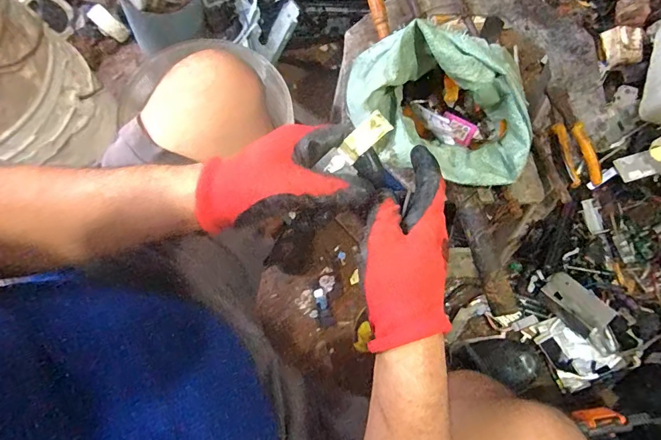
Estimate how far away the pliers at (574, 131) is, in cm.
59.3
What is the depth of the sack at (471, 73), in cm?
51.4
